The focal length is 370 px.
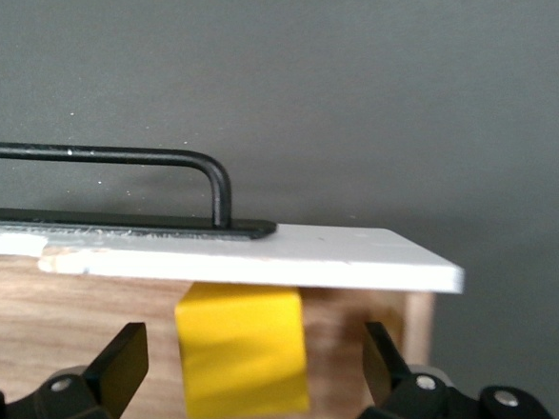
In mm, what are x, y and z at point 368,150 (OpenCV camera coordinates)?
(72, -48, 300)

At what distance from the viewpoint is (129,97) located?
0.934 ft

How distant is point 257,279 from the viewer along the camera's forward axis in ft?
0.41

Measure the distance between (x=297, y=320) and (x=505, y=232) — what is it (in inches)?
9.96

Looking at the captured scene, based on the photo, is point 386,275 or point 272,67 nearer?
point 386,275

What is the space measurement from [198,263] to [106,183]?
8.15 inches

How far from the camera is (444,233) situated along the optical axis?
0.31 meters

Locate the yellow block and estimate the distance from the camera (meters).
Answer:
(241, 349), 0.144 meters

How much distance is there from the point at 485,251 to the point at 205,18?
29.8cm

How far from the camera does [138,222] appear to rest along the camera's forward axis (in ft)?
0.49

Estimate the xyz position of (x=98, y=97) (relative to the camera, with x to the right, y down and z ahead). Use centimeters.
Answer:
(-14.2, -8.8, 28.4)

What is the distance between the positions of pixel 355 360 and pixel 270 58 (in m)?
0.22

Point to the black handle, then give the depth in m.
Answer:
(108,156), 0.147 m

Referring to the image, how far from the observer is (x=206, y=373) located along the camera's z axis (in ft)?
0.47

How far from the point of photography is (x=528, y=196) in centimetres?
31.2

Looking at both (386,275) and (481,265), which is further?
(481,265)

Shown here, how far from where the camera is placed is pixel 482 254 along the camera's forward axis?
0.32 metres

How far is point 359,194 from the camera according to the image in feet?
1.00

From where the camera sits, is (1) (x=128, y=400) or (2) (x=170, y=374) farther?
(2) (x=170, y=374)

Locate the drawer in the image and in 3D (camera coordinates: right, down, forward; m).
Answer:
[250,259], at (-0.010, 0.017, 0.125)
